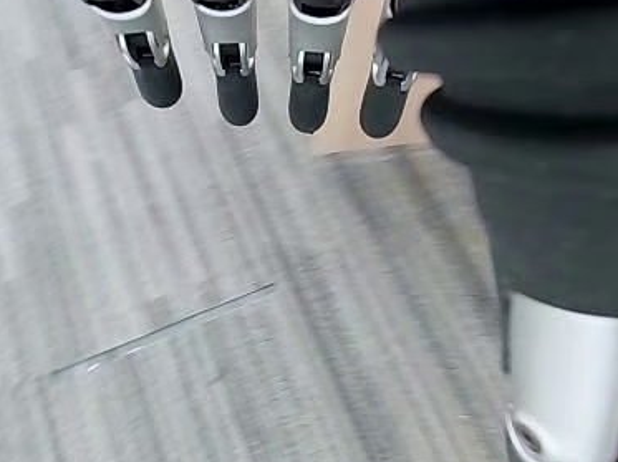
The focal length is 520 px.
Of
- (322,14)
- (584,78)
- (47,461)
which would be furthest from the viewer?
(47,461)

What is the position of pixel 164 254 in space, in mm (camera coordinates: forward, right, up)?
(680, -193, -31)

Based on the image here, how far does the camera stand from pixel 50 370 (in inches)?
24.56

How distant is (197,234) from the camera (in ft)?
2.265

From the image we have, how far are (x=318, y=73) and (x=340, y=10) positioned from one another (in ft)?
0.105

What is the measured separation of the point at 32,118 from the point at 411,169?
0.565 metres

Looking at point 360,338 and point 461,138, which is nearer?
point 461,138

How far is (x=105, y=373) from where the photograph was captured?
62.3 cm

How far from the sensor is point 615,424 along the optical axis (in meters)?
0.062

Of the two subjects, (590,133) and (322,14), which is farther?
(322,14)

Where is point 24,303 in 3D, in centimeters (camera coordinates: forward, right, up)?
(65.5, -37.4, -9.6)

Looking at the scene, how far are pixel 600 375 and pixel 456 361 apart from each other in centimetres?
60.5

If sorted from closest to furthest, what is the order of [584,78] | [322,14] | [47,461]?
[584,78], [322,14], [47,461]

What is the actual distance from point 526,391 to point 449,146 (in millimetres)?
32

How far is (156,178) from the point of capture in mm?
723

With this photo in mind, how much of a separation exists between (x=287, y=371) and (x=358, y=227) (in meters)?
0.209

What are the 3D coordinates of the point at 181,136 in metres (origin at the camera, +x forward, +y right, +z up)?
(0.749, -0.187, 0.138)

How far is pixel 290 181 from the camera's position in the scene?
720 mm

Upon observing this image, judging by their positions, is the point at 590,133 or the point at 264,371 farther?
the point at 264,371

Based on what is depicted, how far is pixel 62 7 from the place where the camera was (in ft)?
2.756

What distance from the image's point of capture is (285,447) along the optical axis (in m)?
0.594

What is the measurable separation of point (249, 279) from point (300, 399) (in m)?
0.164

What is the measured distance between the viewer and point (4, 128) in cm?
75.6
